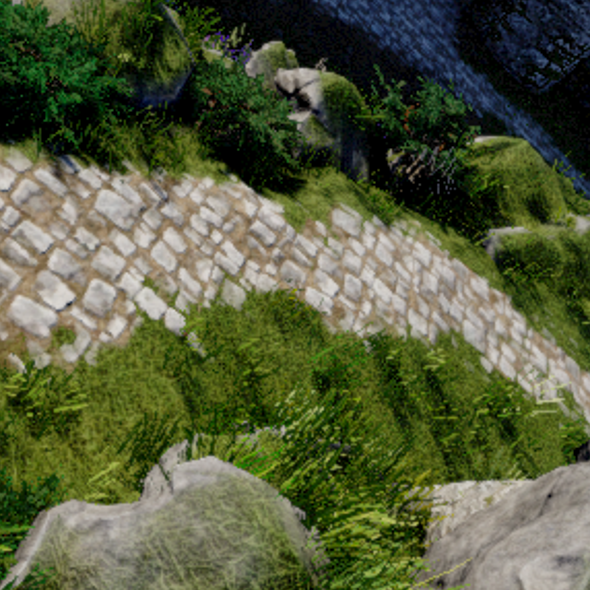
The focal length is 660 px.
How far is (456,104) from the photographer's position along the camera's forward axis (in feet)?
41.5

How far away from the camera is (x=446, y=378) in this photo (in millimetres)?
9869

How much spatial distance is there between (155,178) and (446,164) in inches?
243

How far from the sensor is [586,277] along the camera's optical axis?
551 inches

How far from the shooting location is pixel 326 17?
17.4 m

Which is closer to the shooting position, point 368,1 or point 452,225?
point 452,225

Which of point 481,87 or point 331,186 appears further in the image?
point 481,87

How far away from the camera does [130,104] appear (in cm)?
820

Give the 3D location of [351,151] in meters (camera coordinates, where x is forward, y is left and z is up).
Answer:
(11.29, -0.95, 2.54)

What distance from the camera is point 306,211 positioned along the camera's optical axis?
31.2ft

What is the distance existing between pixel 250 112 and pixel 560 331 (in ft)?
23.3

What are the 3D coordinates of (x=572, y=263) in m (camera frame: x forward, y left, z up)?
(13.57, -5.37, 0.75)

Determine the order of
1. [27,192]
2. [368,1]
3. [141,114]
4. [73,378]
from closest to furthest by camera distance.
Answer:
[73,378]
[27,192]
[141,114]
[368,1]

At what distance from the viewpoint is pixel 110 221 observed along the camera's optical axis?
692 centimetres

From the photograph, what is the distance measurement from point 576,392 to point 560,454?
159 cm

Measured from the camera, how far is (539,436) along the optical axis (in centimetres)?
1073

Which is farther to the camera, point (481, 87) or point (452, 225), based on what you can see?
point (481, 87)

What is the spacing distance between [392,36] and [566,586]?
1791cm

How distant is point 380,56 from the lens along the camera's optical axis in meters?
18.3

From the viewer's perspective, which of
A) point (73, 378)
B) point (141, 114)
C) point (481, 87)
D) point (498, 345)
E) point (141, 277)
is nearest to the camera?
point (73, 378)

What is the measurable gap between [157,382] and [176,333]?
2.06ft

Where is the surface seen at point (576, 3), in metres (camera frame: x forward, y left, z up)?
(22.35, -9.59, 10.12)

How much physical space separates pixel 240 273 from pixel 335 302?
1485 millimetres
